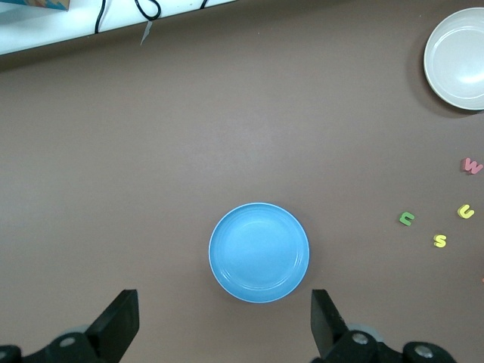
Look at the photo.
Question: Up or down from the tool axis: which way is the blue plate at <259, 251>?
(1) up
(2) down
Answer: (2) down

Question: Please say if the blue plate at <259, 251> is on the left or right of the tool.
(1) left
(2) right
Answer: (2) right

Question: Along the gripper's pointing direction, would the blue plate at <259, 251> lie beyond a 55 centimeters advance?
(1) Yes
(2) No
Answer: (2) No

